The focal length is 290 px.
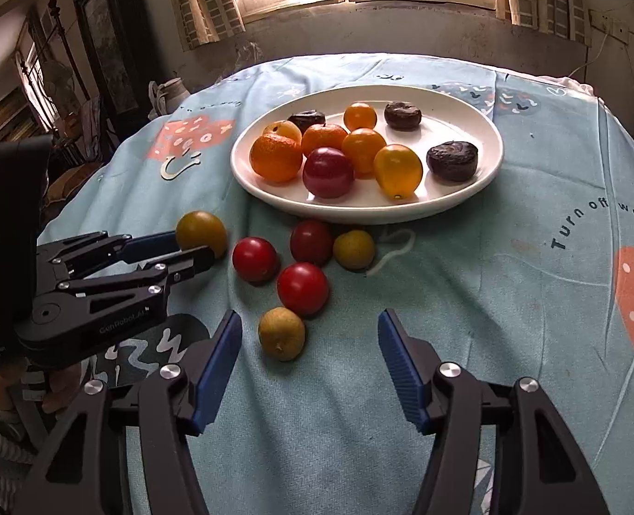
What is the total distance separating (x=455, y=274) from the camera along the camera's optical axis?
6.39 inches

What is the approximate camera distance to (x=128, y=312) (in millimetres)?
113

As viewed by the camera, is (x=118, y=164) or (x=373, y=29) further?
(x=373, y=29)

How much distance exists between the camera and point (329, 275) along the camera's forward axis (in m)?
0.185

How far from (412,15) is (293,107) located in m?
0.842

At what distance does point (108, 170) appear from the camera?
34.2 cm

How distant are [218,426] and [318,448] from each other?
2.19 inches

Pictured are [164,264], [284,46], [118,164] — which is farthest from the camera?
[284,46]

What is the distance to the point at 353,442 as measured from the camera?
116 millimetres

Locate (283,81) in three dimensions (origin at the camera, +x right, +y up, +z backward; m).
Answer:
(-0.064, 0.336, -0.470)

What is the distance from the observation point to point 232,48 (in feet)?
3.359

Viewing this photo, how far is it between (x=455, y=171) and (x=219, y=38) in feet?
4.014

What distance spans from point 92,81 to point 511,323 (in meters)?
2.298

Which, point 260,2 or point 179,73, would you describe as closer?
point 260,2

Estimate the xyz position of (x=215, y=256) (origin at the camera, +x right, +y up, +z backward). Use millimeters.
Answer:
(-75, 0, -201)

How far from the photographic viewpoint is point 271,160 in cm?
22.1

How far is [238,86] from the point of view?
20.54 inches
